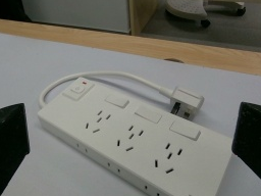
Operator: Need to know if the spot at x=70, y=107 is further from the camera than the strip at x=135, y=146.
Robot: yes
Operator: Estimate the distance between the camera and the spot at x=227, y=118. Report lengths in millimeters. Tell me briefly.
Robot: It's roughly 284 mm from the lens.
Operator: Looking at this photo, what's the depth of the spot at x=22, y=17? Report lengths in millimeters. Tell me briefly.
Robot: About 1422 mm.
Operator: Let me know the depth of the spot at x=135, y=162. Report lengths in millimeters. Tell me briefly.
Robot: 216 mm or so.
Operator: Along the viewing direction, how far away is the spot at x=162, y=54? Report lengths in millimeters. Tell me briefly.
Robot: I'd say 430 mm.
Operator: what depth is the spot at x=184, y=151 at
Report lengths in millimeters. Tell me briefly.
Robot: Its depth is about 222 mm.
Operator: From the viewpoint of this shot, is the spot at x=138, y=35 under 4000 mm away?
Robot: yes
